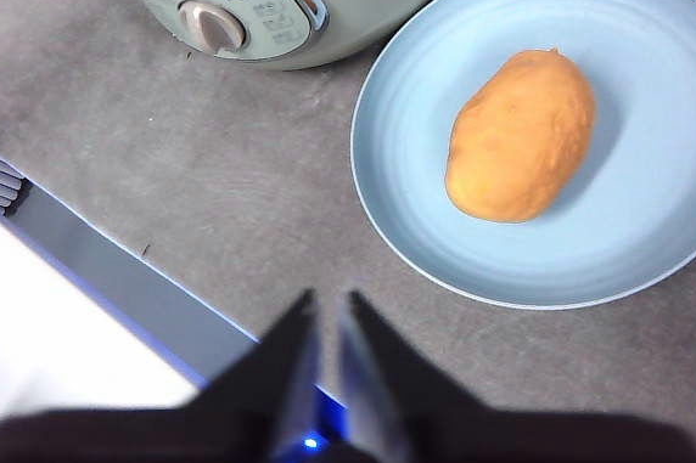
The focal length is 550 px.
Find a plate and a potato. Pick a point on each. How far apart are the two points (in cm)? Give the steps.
Plate: at (628, 221), depth ≈ 27.4 cm
Potato: at (522, 131), depth ≈ 25.5 cm
Gap across the image ≈ 7.3 cm
Depth gap = 27.4 - 25.5 = 1.9 cm
Total distance = sqrt(gap across the image^2 + depth gap^2) = sqrt(7.3^2 + 1.9^2) = 7.5 cm
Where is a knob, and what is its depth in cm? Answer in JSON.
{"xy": [214, 28], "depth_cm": 31.2}
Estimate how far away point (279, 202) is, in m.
0.36
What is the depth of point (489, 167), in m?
0.26
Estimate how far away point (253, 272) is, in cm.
35.1
